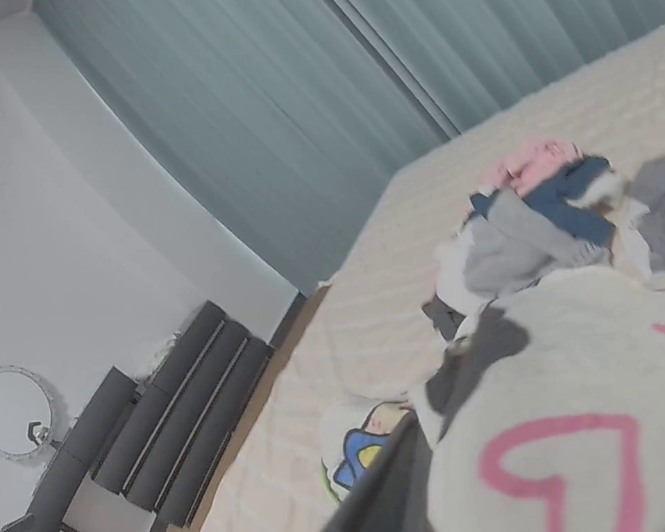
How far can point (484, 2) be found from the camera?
98.2cm

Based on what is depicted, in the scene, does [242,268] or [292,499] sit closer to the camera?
[292,499]

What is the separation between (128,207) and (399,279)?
1933 mm

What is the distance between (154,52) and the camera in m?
1.730

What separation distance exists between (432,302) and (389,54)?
1101 mm

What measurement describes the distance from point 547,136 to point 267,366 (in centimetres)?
212.3

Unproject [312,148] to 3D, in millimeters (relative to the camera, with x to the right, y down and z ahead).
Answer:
(-118, -585, 1790)

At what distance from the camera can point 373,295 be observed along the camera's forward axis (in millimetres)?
873

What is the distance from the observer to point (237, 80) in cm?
167.0

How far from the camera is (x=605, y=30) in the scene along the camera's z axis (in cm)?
84.2

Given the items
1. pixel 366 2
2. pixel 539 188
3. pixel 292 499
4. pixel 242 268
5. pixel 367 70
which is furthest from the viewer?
pixel 242 268

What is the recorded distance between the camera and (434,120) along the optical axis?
54.26 inches

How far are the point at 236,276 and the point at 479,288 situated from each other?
2.115 metres

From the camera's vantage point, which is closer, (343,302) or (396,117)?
(343,302)

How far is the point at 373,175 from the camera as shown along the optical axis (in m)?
1.756

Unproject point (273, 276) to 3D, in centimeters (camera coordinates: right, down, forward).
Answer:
(-41.0, 7.5, 258.2)

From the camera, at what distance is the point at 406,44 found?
1212mm

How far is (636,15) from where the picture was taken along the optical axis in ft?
2.461

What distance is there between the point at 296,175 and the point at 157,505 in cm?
188.9

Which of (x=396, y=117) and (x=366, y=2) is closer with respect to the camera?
(x=366, y=2)

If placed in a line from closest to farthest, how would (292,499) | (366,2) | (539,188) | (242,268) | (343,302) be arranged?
(539,188), (292,499), (343,302), (366,2), (242,268)

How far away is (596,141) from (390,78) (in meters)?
1.015

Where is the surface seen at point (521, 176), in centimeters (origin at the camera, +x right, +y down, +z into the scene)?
(29.6, -14.0, 50.3)
